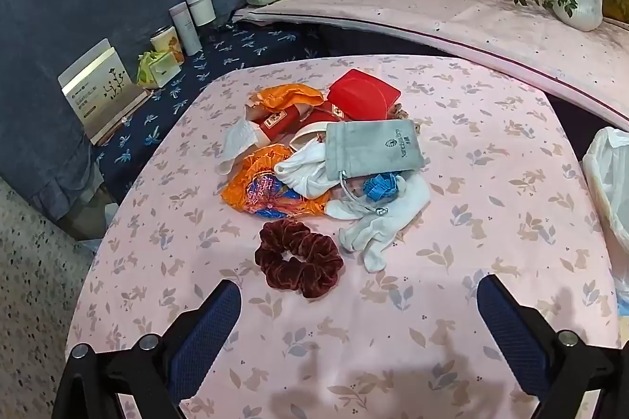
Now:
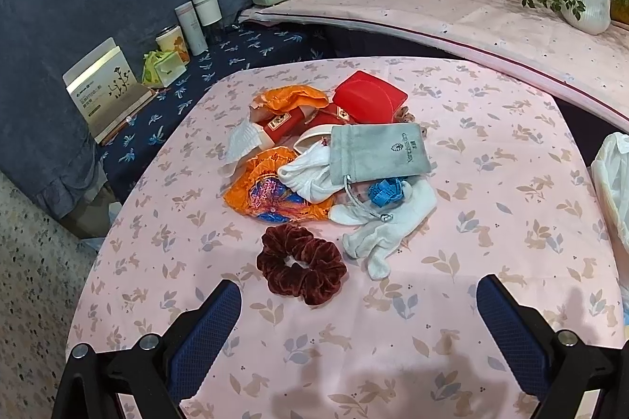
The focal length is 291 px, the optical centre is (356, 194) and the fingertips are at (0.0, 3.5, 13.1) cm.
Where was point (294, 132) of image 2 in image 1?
[289, 129]
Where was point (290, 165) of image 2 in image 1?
[286, 161]
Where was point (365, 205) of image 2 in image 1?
[360, 199]
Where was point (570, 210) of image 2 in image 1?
[562, 202]
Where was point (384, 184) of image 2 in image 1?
[378, 179]
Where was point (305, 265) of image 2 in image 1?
[303, 259]
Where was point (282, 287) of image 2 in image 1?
[281, 281]
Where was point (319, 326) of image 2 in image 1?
[317, 319]
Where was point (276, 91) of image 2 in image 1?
[272, 89]
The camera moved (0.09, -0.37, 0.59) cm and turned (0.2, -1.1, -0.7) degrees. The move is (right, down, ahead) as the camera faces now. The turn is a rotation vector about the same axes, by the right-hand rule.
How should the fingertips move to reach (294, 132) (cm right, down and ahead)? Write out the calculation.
Match in image 1: (289, 129)
Lens distortion: small
With the camera's turn undone = (289, 129) rotated by (-0.2, 1.1, 0.7) degrees = (296, 130)
Shift in x = 296 − 294 = 2 px, too small to triangulate
Estimated depth ≈ 34.1 cm
Right of the camera ≈ -7.6 cm
Down from the camera ≈ -7.5 cm
Offset = (right, down, depth) − fingertips = (-7.6, -7.5, 34.1) − (0.0, 3.5, 13.1) = (-7.6, -11.0, 21.0) cm
If I closed now, would that point be between the fingertips? no
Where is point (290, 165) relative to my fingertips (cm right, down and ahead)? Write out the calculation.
Match in image 1: (286, 161)
Lens distortion: small
With the camera's turn undone = (286, 161) rotated by (-0.2, 1.1, 0.7) degrees = (292, 161)
Shift in y = 161 − 165 = -4 px, too small to triangulate
Estimated depth ≈ 29.6 cm
Right of the camera ≈ -6.9 cm
Down from the camera ≈ -3.0 cm
Offset = (right, down, depth) − fingertips = (-6.9, -3.0, 29.6) − (0.0, 3.5, 13.1) = (-6.9, -6.5, 16.5) cm
If I closed now, would that point be between the fingertips? no
